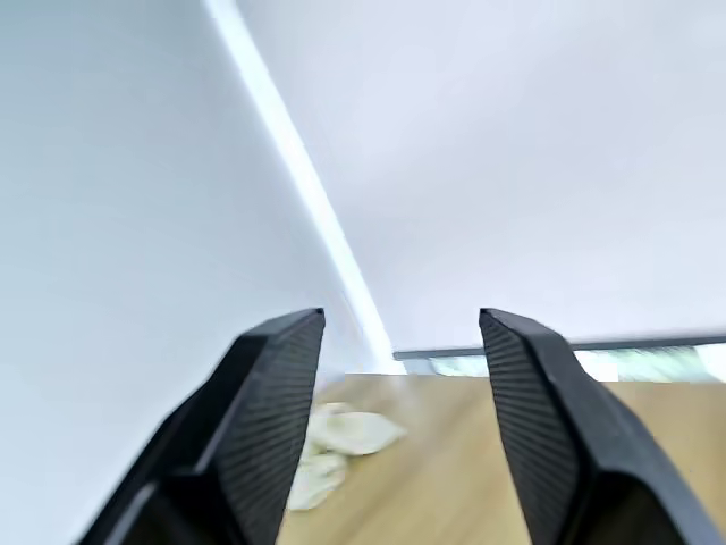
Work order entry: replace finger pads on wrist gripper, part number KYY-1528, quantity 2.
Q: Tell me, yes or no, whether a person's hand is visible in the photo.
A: No, none is visible.
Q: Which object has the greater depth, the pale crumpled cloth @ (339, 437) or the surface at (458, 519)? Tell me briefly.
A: The pale crumpled cloth @ (339, 437) is more distant.
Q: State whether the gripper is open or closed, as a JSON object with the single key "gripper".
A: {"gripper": "open"}
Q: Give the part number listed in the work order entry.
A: KYY-1528
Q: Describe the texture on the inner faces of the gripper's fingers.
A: The inner faces are covered with fine parallel ridges.
